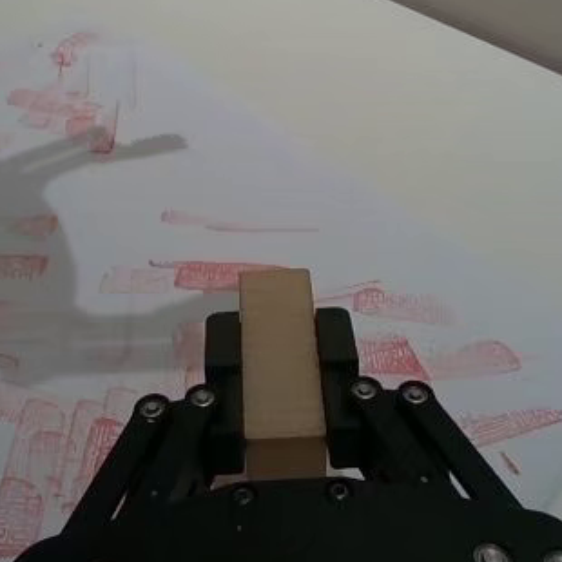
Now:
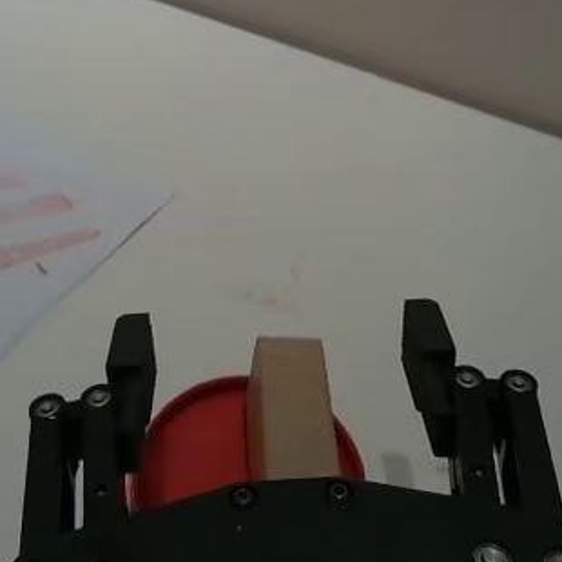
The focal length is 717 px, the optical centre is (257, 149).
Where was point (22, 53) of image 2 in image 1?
[410, 127]
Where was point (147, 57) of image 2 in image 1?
[555, 145]
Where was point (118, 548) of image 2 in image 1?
on the gripper
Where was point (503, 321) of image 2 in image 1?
out of view
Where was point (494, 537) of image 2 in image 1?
on the gripper
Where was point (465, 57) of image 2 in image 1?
out of view
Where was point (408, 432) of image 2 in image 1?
out of view
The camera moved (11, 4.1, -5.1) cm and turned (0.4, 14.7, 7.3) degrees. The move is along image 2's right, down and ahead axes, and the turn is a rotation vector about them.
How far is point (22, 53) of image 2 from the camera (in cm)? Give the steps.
In image 1: (410, 127)
Lens distortion: small
With the camera's turn undone = (410, 127) rotated by (-0.4, -14.7, -7.3) degrees = (221, 125)
Shift in x = 221 − 22 = 199 px
Pixels from centre = 221 − 257 = -36 px
Depth = (focal length × move right − pixels from centre × move ahead) / shift = (717 × 11 − (-36) × (-5.1)) / 199 = (7887 − 183.6) / 199 = 7703.4 / 199 = 38.7 cm
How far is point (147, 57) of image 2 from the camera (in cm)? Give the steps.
In image 1: (555, 145)
Lens distortion: small
With the camera's turn undone = (555, 145) rotated by (-0.4, -14.7, -7.3) degrees = (354, 126)
Shift in x = 354 − 147 = 207 px
Pixels from centre = 354 − 257 = 97 px
Depth = (focal length × move right − pixels from centre × move ahead) / shift = (717 × 11 − 97 × (-5.1)) / 207 = (7887 − (-494.7)) / 207 = 8381.7 / 207 = 40.5 cm
